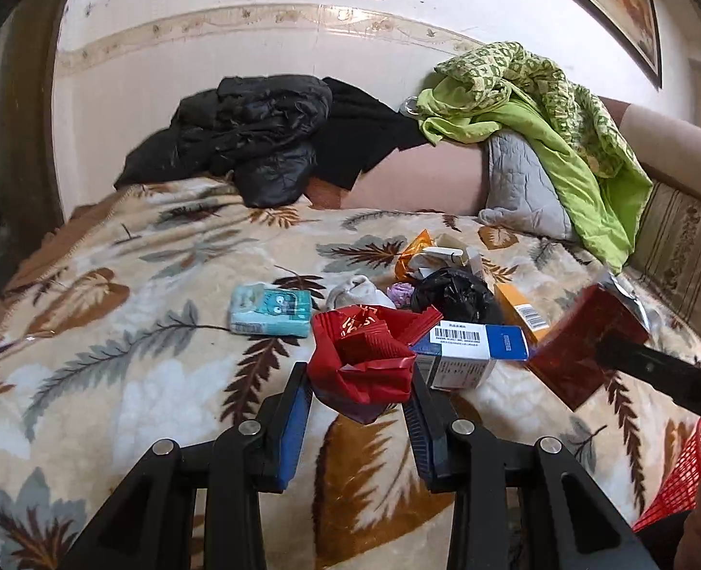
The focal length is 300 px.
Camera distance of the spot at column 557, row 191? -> Maybe 24.1 in.
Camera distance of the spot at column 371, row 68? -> Maybe 29.5 in.
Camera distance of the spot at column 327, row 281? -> Maybe 14.1 in.
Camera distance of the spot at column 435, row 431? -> Maybe 3.0 in.
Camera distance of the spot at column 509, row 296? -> Maybe 11.6 in.
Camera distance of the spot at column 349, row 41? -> Maybe 27.0 in.
